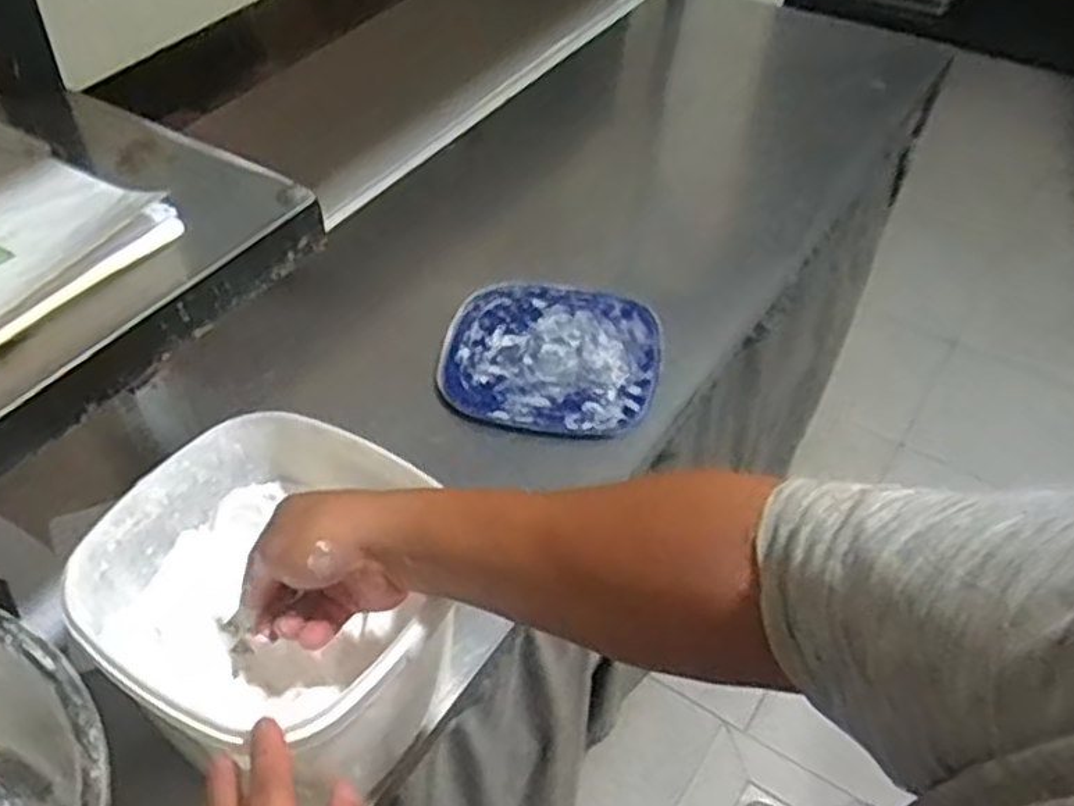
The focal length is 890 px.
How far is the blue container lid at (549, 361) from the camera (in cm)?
92.0
